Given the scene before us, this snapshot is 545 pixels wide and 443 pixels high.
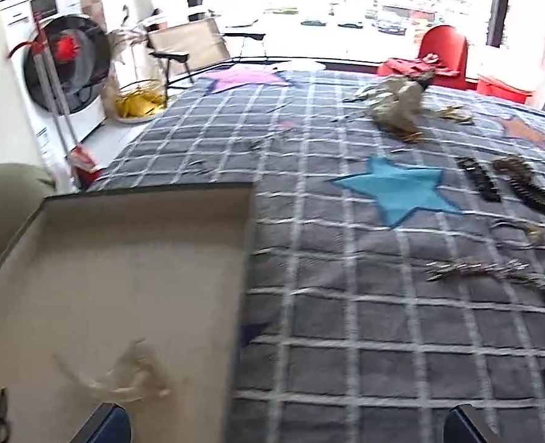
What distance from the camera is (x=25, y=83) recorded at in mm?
1273

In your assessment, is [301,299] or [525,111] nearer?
[301,299]

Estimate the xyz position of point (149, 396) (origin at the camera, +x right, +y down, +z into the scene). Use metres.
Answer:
(-0.072, 0.097, 0.192)

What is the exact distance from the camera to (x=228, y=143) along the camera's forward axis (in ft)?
1.442

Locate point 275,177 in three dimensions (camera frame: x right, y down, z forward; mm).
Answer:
(3, -43, 374)

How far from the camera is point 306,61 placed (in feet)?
6.696

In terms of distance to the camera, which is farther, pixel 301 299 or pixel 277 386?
pixel 301 299

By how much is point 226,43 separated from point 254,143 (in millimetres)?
1624

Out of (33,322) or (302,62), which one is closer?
(33,322)

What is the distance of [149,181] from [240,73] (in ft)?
1.302

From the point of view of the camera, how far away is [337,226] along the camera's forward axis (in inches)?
12.29

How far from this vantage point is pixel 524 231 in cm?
30.8

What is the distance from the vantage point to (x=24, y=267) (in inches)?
10.78

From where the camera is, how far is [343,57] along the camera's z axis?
215.1 centimetres

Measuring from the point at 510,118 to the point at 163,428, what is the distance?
67.1 cm

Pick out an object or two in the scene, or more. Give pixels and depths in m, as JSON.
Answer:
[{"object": "shallow white tray", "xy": [111, 271], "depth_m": 0.275}]

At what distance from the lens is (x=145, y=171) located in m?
0.402

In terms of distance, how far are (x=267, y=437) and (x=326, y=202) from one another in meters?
0.215
